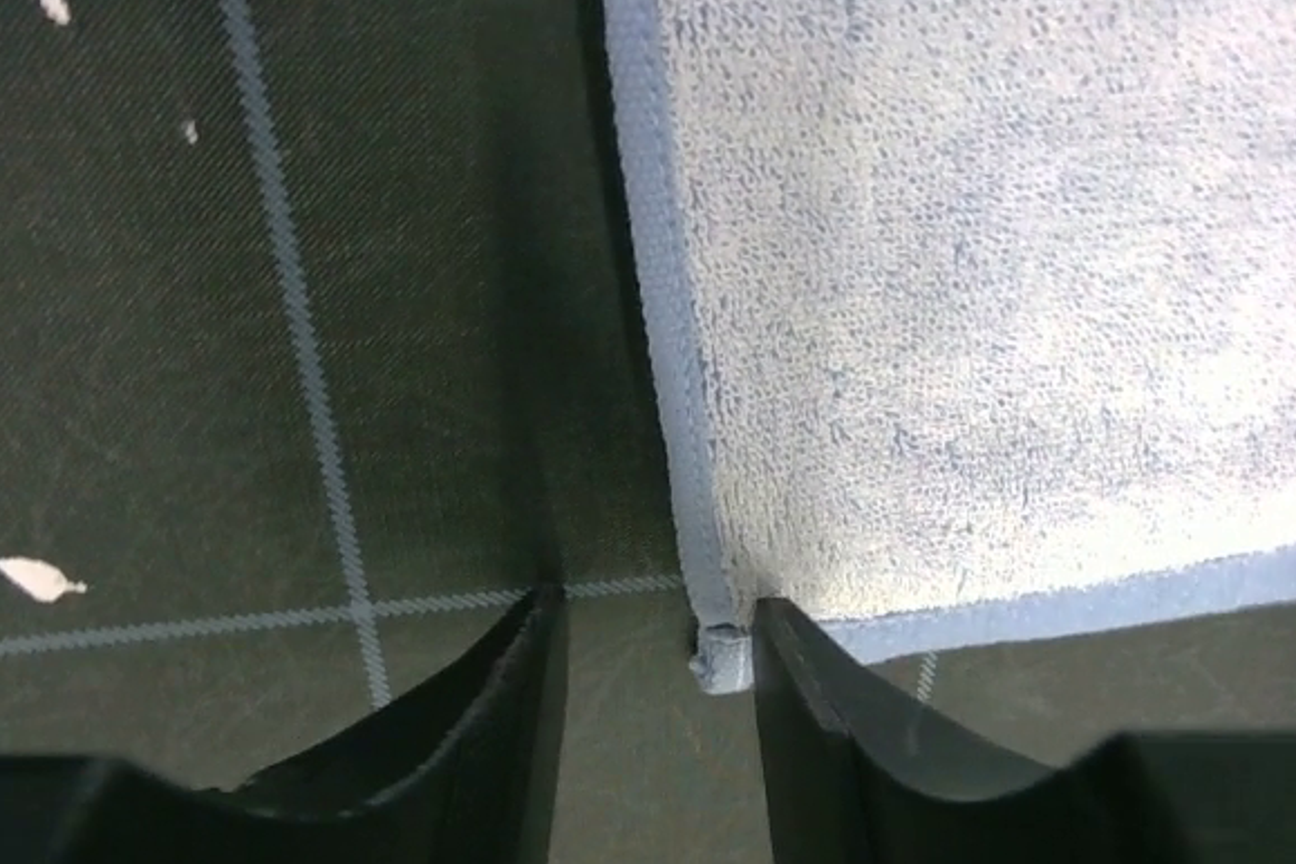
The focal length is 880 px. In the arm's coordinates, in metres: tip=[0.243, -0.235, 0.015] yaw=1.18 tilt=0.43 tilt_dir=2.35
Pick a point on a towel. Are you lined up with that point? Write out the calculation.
Towel: pixel (1017, 254)
Spot straight below the gripper: (652, 598)
Error right in the image ~ 0.055 m
Error up in the image ~ 0.059 m
Image right, in the arm's axes = (cos(yaw), sin(yaw)) = (cos(1.18), sin(1.18)) = (0.381, 0.925)
Image up, in the arm's axes = (-sin(yaw), cos(yaw)) = (-0.925, 0.381)
Move = error right * image right + error up * image up = 0.055 * (0.381, 0.925) + 0.059 * (-0.925, 0.381) = (-0.034, 0.073) m
Target = tip + move = (0.243, -0.235) + (-0.034, 0.073) = (0.209, -0.162) m
Length of the move = sqrt((-0.034)**2 + 0.073**2) = 0.081 m
Lined up (within 0.02 m)? 0.081 >= 0.02, so no
